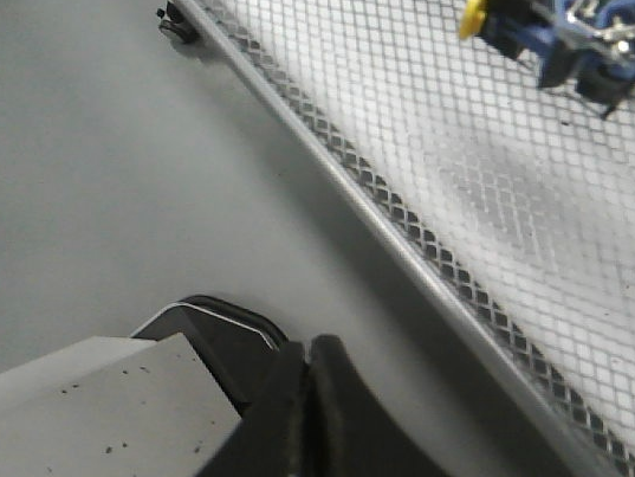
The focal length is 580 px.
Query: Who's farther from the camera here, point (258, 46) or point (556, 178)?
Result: point (258, 46)
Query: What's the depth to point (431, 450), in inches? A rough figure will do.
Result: roughly 36 inches
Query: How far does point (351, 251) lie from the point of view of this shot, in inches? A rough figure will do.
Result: roughly 40 inches
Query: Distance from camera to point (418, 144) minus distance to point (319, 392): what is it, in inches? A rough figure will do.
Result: roughly 6 inches
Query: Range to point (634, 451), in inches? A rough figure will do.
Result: roughly 8 inches
